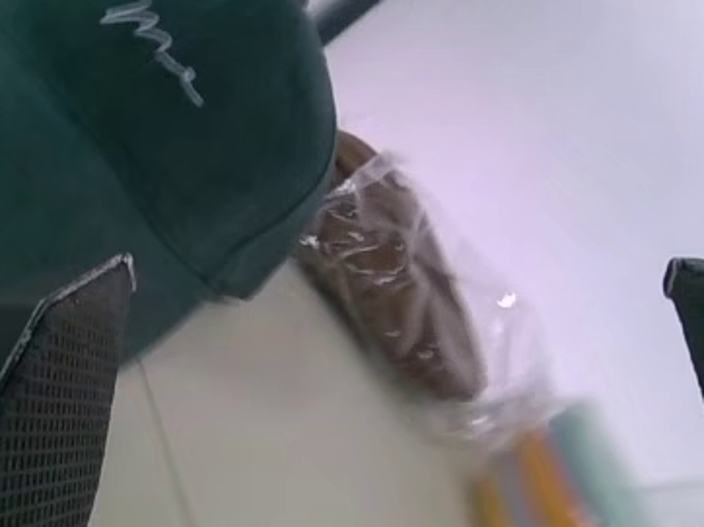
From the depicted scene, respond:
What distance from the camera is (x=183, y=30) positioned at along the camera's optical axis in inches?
11.13

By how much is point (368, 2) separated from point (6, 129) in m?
0.75

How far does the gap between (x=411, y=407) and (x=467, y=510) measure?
0.08 metres

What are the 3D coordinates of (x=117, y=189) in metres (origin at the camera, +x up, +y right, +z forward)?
(0.028, -0.088, 0.280)

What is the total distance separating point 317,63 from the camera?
0.31 metres

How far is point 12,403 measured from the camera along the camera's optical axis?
0.209 ft

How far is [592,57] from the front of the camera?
810 millimetres

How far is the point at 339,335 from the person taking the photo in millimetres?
535

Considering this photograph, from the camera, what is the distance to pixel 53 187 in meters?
0.26

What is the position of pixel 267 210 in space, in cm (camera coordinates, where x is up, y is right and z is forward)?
(2.2, -3.6, 31.9)

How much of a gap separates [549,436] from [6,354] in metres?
0.47

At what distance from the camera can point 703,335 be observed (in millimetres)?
100

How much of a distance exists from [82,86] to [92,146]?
23 millimetres

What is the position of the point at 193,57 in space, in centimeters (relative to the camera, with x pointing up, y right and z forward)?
(7.8, -6.0, 28.4)

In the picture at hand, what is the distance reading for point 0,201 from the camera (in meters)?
0.23

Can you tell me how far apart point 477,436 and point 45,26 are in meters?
0.41

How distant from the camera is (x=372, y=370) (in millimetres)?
538

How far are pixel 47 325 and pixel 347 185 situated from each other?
1.495 feet
